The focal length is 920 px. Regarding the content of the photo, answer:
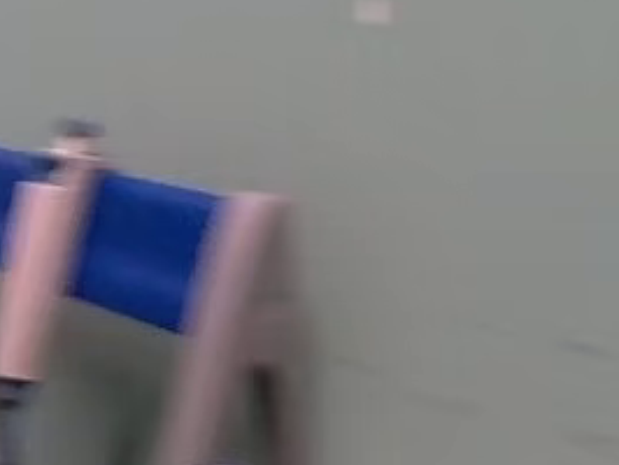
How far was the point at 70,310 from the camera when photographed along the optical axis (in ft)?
2.086

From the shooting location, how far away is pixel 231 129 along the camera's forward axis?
1.762 feet

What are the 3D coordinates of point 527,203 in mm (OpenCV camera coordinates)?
(98, -12, 444)

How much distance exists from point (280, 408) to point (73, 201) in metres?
0.149

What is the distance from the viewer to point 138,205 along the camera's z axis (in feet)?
1.491

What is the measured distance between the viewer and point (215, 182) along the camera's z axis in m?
0.548

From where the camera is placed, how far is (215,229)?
43.1 cm

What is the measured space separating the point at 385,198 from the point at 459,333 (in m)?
0.078

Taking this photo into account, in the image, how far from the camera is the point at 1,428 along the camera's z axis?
457mm

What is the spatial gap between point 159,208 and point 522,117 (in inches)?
6.84

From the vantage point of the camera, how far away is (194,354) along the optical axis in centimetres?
41.6

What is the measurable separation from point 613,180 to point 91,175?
9.61 inches

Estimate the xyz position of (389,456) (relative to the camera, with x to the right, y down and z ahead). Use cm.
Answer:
(4.3, 12.2, 50.0)

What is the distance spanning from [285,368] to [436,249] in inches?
3.78

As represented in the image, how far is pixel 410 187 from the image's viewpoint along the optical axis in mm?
478

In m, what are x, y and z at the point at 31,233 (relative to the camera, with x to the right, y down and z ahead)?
(-0.141, 0.000, 0.451)

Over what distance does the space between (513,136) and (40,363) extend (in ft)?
0.841

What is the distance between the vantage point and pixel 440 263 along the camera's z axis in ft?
1.548
